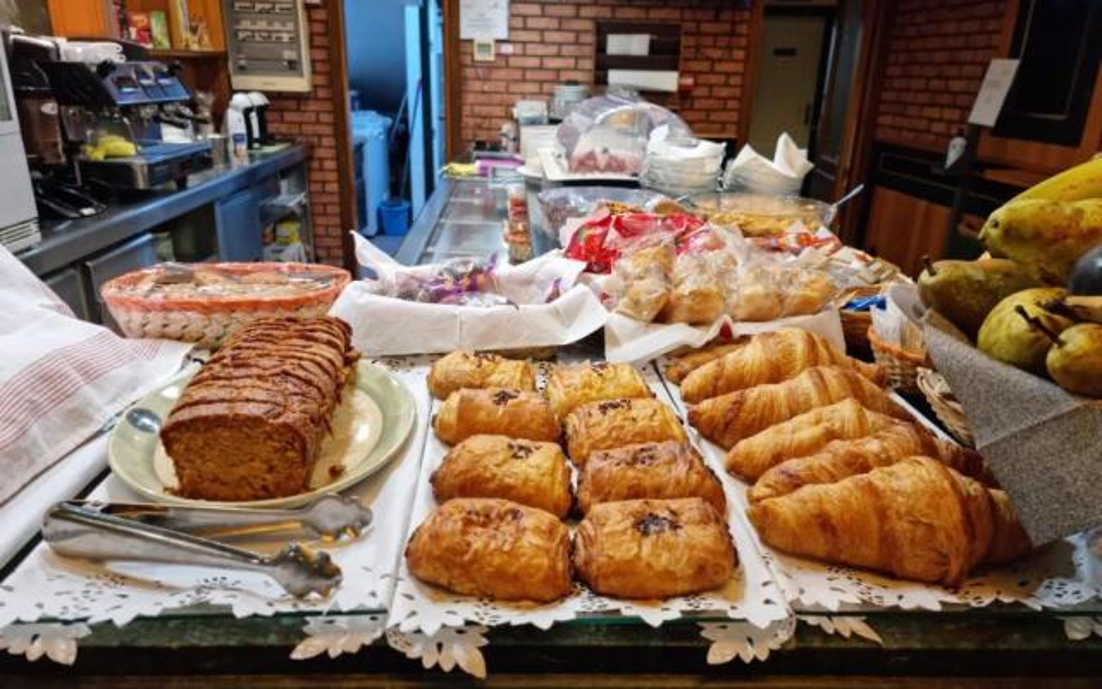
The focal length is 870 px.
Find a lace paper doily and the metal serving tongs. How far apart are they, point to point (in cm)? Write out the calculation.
Lace paper doily: at (579, 603), depth ≈ 51.0 cm
Metal serving tongs: at (200, 533), depth ≈ 54.2 cm
Difference across the image ≈ 23.7 cm
Depth difference = 54.2 − 51.0 = 3.2 cm
Total distance = √(difference across the image² + depth difference²) = √(23.7² + 3.2²) = 23.9 cm
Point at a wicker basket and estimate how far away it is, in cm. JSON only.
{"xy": [214, 309], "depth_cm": 80.3}
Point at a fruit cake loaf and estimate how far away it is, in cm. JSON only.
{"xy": [260, 409], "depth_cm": 58.2}
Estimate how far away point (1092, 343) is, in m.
0.472
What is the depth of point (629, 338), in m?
0.831
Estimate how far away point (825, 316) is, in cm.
85.2
